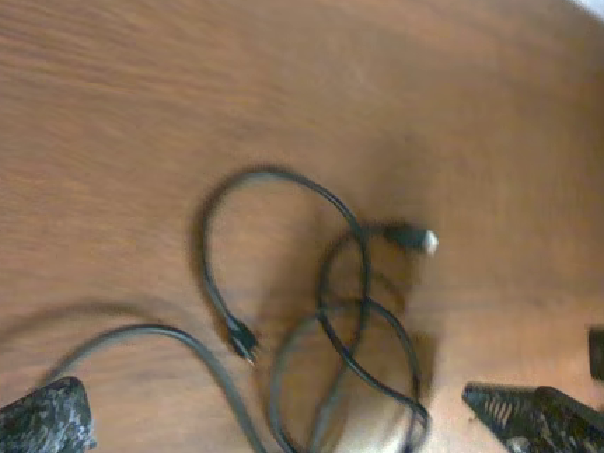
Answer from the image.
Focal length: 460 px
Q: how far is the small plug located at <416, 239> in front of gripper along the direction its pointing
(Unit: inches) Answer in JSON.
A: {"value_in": 11.4}
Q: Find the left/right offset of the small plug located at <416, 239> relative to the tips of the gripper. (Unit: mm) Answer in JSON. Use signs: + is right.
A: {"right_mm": 87}
